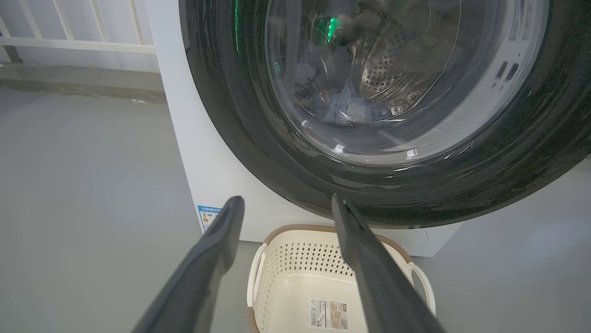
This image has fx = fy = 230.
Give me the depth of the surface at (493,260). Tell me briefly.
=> Roughly 57.1 cm.
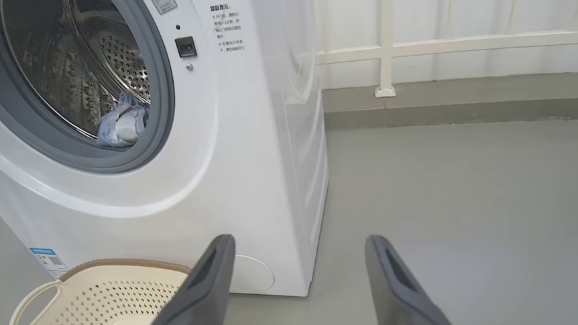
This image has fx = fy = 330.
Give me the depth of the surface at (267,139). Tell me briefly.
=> Roughly 40.6 cm.
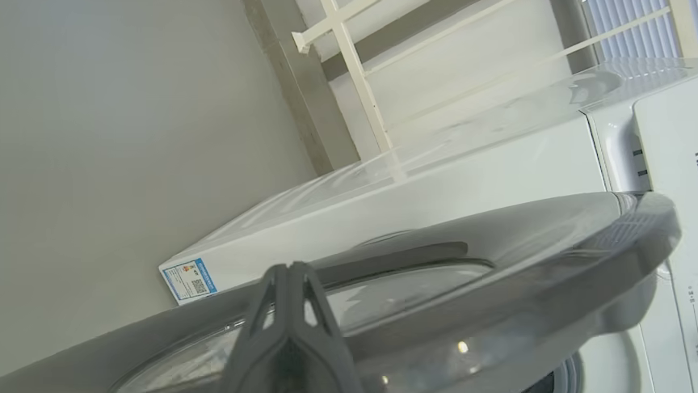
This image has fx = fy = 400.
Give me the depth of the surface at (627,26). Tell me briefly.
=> Roughly 79.5 cm.
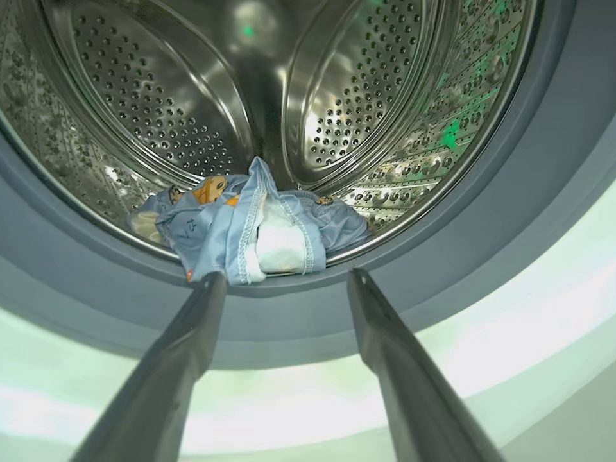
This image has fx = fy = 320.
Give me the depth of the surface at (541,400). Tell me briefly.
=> Roughly 27.0 cm.
